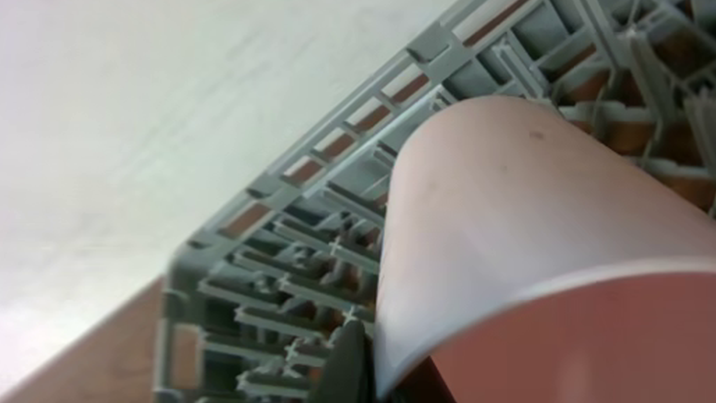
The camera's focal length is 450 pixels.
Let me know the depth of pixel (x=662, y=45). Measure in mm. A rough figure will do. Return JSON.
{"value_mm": 295}
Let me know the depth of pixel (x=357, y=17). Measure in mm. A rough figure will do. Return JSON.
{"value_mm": 407}
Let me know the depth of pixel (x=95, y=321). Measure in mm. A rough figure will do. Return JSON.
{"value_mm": 780}
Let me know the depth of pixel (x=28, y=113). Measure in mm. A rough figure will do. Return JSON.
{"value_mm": 440}
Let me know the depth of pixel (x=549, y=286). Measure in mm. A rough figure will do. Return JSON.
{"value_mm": 63}
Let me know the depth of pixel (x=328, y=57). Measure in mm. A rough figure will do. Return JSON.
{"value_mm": 436}
